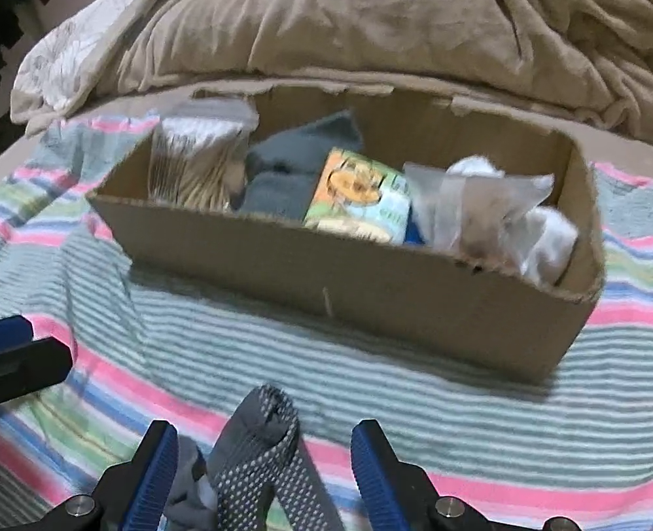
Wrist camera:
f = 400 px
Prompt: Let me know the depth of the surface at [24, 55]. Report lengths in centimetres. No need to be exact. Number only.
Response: 120

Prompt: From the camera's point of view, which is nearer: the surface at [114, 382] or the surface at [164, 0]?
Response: surface at [114, 382]

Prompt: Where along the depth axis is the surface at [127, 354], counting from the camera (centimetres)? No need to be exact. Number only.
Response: 21

